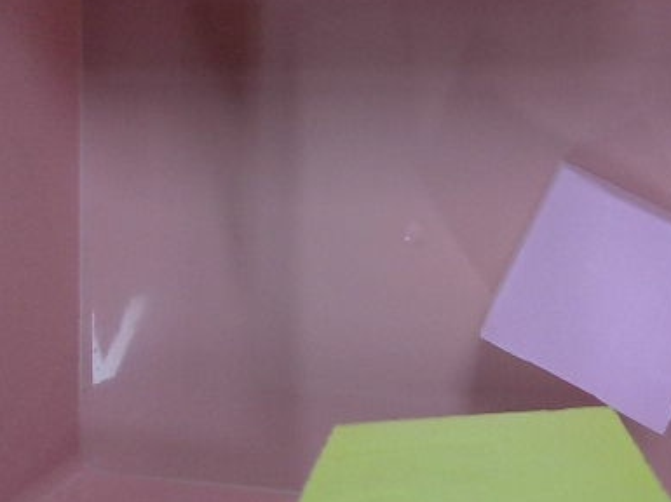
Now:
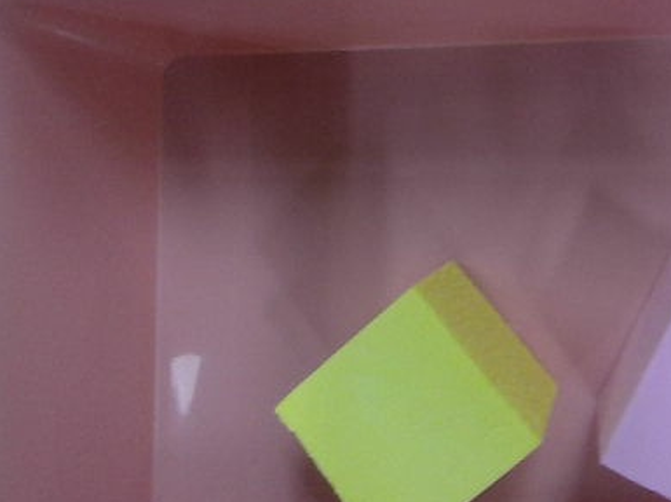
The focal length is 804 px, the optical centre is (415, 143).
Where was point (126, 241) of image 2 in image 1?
[46, 149]
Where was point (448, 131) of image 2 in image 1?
[357, 45]
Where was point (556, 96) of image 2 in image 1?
[459, 11]
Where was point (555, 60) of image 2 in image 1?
out of view
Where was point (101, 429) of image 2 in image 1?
[22, 327]
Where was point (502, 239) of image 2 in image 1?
[407, 147]
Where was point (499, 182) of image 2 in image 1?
[404, 93]
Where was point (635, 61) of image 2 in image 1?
out of view
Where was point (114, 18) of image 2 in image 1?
out of view
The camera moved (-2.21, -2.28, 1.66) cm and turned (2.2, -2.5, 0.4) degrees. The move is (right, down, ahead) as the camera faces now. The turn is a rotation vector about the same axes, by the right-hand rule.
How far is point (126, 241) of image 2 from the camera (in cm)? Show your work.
Same point in image 1: (46, 149)
Lens distortion: small
Corrected for the turn = (46, 149) rotated by (-2.2, 2.5, -0.4) degrees = (87, 182)
Shift in y = 182 - 241 = -59 px
Pixels from centre = 182 - 143 = 39 px
Depth = (focal length · move down - pixels from centre · move ahead) / shift = (804 · (-2.28) - 39 · 1.66) / (-59) = (-1833.12 - 64.74) / (-59) = -1897.86 / (-59) = 32.2 cm
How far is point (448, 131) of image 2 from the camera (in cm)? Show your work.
Same point in image 1: (357, 45)
Lens distortion: small
Corrected for the turn = (357, 45) rotated by (-2.2, 2.5, -0.4) degrees = (392, 77)
Shift in x = 392 - 448 = -56 px
Pixels from centre = 392 - 415 = -23 px
Depth = (focal length · move right - pixels from centre · move ahead) / shift = (804 · (-2.21) - (-23) · 1.66) / (-56) = (-1776.84 - (-38.18)) / (-56) = -1738.66 / (-56) = 31.0 cm
